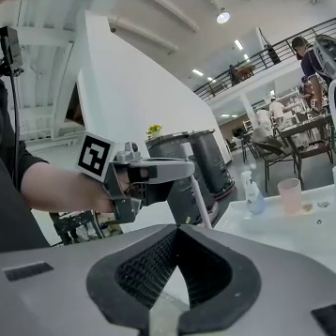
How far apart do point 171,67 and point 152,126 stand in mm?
6563

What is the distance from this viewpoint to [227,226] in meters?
0.495

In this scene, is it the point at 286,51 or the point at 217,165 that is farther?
the point at 286,51

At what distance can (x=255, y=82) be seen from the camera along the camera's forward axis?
4.445 meters

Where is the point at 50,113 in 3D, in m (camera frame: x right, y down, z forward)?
(-2.368, -1.049, 2.308)

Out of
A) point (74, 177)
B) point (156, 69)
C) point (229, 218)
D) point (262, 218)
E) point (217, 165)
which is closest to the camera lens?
point (74, 177)

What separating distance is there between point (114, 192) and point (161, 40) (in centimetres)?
709.8

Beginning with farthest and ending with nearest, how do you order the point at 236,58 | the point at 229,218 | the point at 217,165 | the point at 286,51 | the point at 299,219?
1. the point at 236,58
2. the point at 286,51
3. the point at 217,165
4. the point at 229,218
5. the point at 299,219

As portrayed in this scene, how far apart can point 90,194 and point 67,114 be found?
3.359 meters

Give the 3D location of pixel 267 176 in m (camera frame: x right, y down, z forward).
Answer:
(1.407, 0.134, 1.744)

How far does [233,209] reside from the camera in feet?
1.871

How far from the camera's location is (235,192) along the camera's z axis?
200.2 centimetres

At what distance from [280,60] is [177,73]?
485.7 centimetres

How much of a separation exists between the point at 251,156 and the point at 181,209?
3.831 m

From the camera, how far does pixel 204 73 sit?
646.2 cm

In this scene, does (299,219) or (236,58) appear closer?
(299,219)

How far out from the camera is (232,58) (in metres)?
5.618

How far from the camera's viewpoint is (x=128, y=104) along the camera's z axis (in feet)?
3.082

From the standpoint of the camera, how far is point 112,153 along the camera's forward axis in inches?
7.88

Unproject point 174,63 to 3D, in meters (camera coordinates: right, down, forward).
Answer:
(0.241, -5.220, 6.038)

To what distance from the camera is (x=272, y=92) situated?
201.93 inches

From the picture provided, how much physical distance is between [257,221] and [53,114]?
128.87 inches

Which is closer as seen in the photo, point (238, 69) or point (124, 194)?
point (124, 194)
